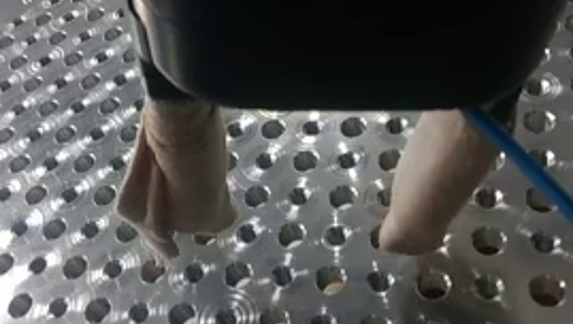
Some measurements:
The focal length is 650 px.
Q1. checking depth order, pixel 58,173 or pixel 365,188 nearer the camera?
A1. pixel 365,188

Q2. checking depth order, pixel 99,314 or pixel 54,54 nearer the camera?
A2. pixel 99,314

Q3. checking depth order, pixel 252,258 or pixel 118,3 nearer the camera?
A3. pixel 252,258

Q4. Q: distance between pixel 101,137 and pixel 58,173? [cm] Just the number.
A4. 2

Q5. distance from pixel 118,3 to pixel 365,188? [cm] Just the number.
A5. 16

